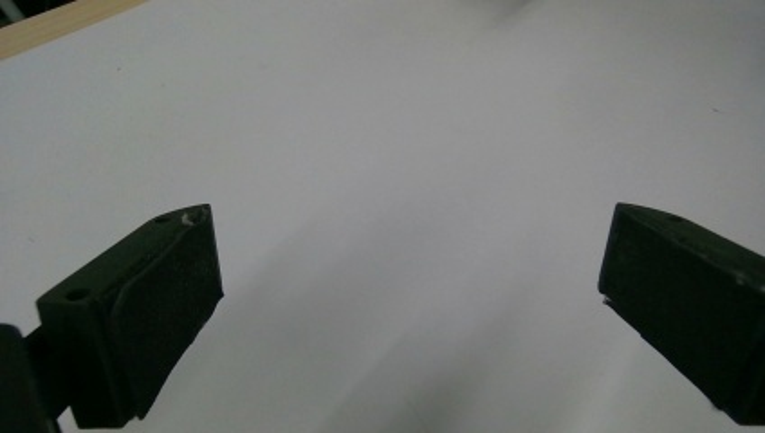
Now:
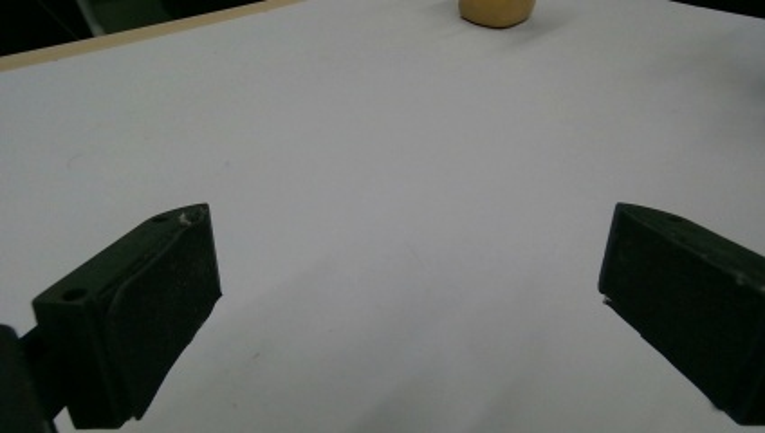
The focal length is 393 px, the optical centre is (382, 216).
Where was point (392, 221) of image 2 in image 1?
[382, 359]
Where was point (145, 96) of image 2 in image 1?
[22, 160]
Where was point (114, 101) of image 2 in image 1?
out of view
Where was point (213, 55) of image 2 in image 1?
[115, 72]
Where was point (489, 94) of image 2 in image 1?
[485, 106]
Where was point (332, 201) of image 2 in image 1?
[298, 331]
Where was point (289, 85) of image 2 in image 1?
[221, 119]
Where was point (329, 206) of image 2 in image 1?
[294, 342]
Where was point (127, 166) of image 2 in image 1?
[0, 302]
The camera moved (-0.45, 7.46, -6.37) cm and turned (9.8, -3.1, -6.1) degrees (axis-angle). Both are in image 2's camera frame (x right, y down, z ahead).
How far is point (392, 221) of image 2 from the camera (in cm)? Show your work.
In image 1: (382, 359)
Lens distortion: small
Corrected for the turn = (382, 359) rotated by (-9.8, 3.1, 6.1) degrees = (384, 441)
Disparity in y = 441 - 221 = 220 px
Pixels from centre = 441 - 216 = 225 px
Depth = (focal length * move down - pixels from centre * move ahead) / disparity = (393 * 7.46 - 225 * (-6.37)) / 220 = (2931.78 - (-1433.25)) / 220 = 4365.03 / 220 = 19.8 cm
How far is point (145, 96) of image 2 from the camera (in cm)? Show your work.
In image 1: (22, 160)
Lens distortion: small
Corrected for the turn = (22, 160) rotated by (-9.8, 3.1, 6.1) degrees = (69, 194)
Disparity in y = 194 - 96 = 98 px
Pixels from centre = 194 - 216 = -22 px
Depth = (focal length * move down - pixels from centre * move ahead) / disparity = (393 * 7.46 - (-22) * (-6.37)) / 98 = (2931.78 - 140.14) / 98 = 2791.64 / 98 = 28.5 cm
